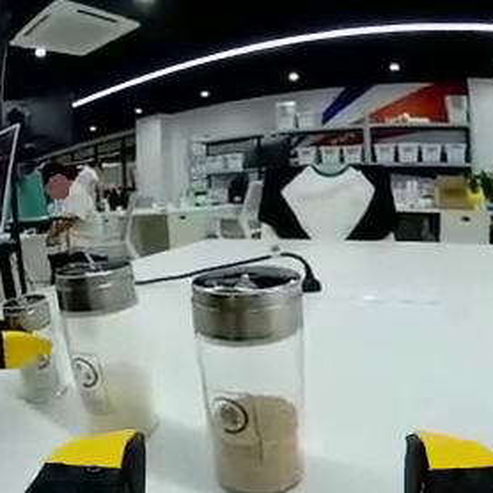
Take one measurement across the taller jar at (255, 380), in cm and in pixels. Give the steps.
Actual span ≈ 4.8 cm
Edges: (203, 380), (302, 380)
Span in pixels = 302 − 203 = 99 px
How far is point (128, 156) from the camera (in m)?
5.470
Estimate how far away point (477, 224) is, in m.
2.453
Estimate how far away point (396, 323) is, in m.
0.436
